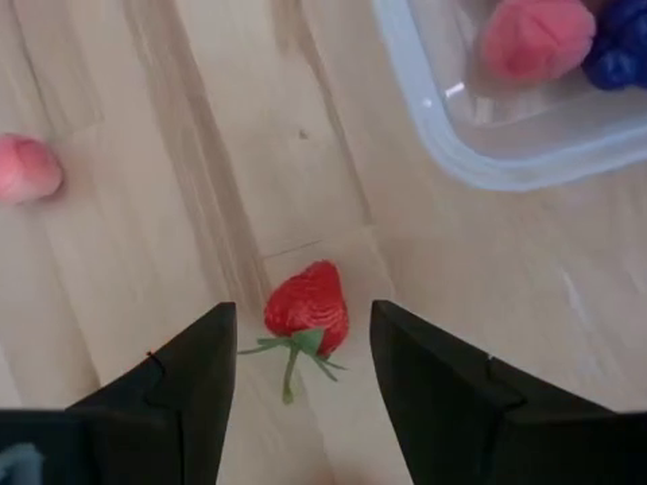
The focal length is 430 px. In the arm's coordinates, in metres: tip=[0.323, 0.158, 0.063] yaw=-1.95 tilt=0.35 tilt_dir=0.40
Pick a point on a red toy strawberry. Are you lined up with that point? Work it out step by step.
Red toy strawberry: at (307, 309)
Going straight down, the gripper lands at: (324, 279)
Gap right in the picture ≈ -0.004 m
Gap up in the picture ≈ -0.008 m
Picture right, in the arm's axes = (cos(yaw), sin(yaw)) = (cos(-1.95), sin(-1.95)) = (-0.370, -0.929)
Picture up, in the arm's axes = (-sin(yaw), cos(yaw)) = (0.929, -0.370)
Move = gap right × picture right + gap up × picture up = -0.004 × (-0.370, -0.929) + (-0.008) × (0.929, -0.370) = (-0.006, 0.007) m
New position = tip + move = (0.323, 0.158) + (-0.006, 0.007) = (0.317, 0.165) m
Length of the move = √((-0.006)² + 0.007²) = 0.009 m
Lined up (within 0.02 m)? 0.009 < 0.02, so yes
